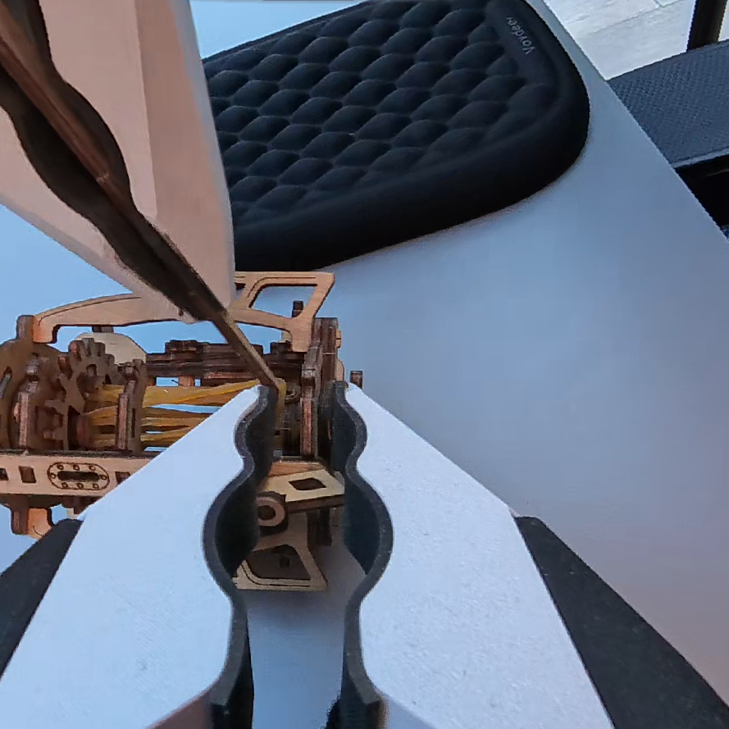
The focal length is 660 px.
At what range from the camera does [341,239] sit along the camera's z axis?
247 mm

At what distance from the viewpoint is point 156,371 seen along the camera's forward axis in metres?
0.163

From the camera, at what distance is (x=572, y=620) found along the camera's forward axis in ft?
0.257

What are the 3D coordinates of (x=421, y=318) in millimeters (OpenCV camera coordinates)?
(18, -14, 235)

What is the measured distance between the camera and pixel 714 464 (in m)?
0.191

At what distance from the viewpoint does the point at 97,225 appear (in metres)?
0.122

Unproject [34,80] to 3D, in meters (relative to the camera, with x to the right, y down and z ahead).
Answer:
(-0.056, -0.047, 0.113)

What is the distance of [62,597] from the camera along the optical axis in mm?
77

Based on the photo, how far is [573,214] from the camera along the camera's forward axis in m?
0.251

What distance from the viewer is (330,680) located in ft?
0.553

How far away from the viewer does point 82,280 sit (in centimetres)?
27.1
